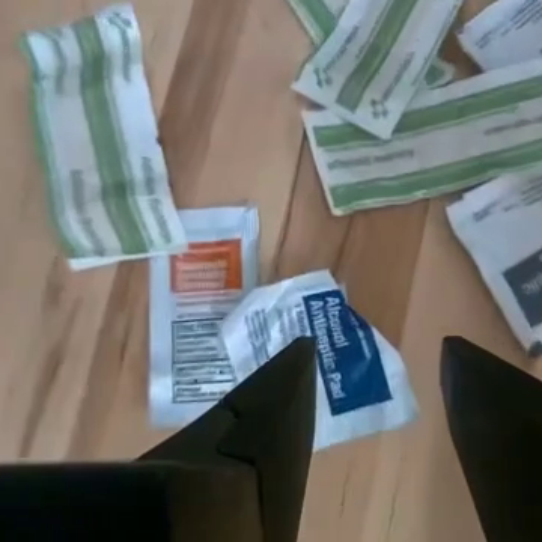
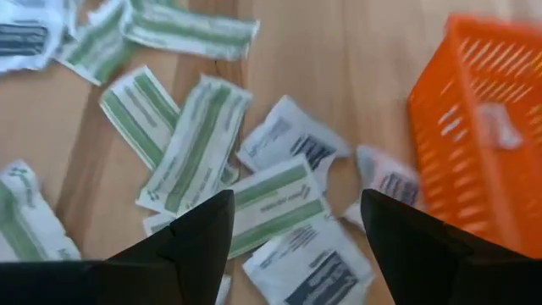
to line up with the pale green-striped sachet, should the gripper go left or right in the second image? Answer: Left.
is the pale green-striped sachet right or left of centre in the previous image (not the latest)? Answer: Right.
